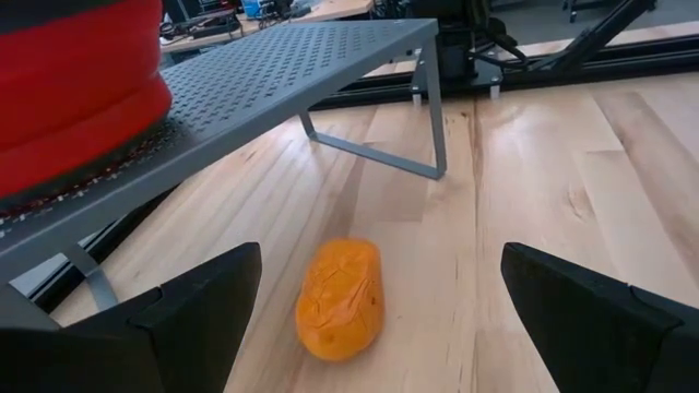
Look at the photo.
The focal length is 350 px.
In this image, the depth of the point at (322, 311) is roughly 22 centimeters.
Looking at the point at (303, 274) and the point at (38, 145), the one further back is the point at (303, 274).
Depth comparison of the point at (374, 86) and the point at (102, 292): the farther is the point at (374, 86).
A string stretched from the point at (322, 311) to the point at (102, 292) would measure 26 centimeters.
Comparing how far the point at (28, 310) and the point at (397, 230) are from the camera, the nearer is the point at (28, 310).
